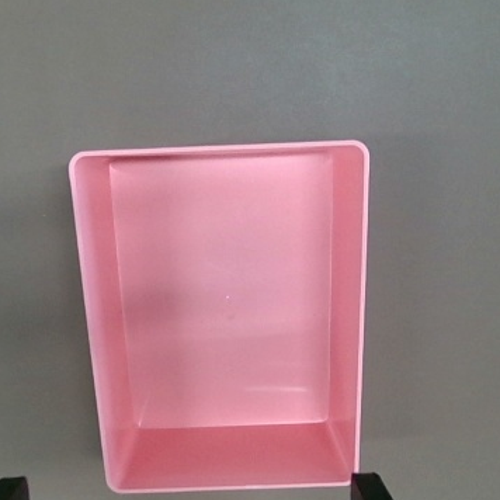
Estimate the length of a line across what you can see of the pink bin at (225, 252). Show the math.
True size ≈ 24.3 cm
Opposite edges: (87, 322), (363, 312)
Size in the image = √((363 − 87)² + (322 − 312)²) = 276 px
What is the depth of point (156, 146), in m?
0.521
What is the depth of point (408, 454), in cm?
61.8
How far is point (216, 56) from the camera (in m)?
0.498
